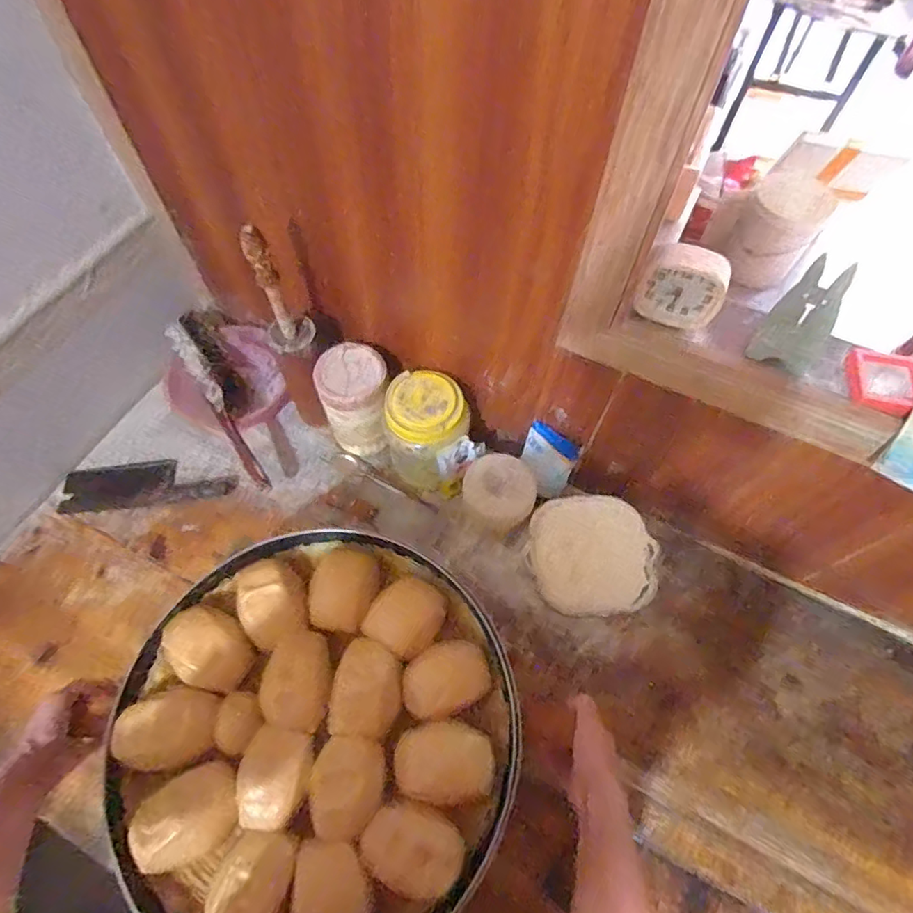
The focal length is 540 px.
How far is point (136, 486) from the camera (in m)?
0.939
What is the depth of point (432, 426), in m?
0.825
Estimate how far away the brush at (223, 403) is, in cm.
96.8
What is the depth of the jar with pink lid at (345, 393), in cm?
92.8
